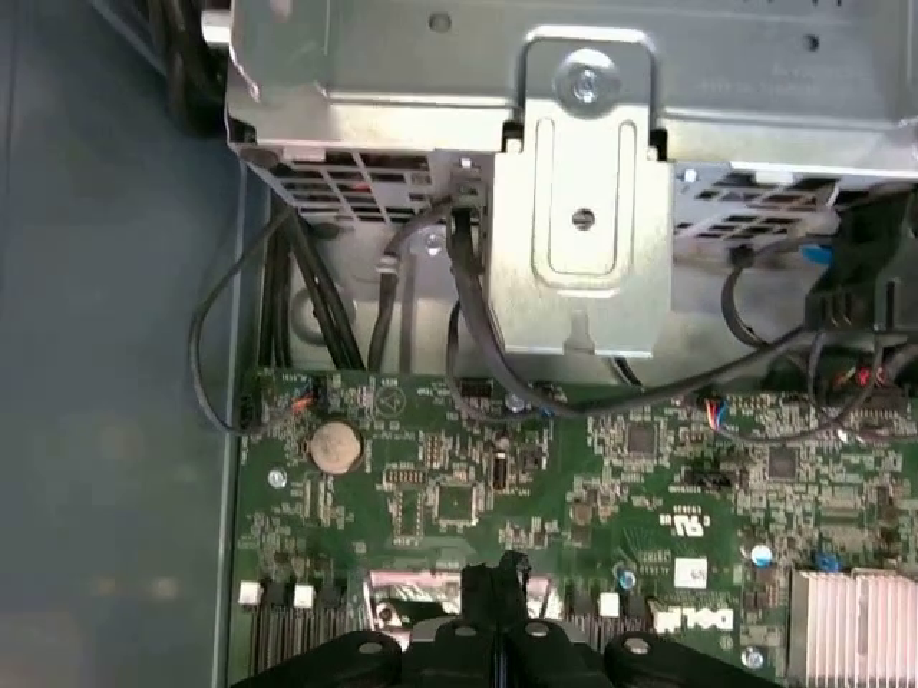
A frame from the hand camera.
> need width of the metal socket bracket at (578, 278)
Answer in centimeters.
4.8 cm.
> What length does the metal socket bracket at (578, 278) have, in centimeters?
8.6 cm.
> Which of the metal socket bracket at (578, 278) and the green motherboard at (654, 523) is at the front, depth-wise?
The metal socket bracket.
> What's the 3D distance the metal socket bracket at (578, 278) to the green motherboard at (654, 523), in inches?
5.1 in.
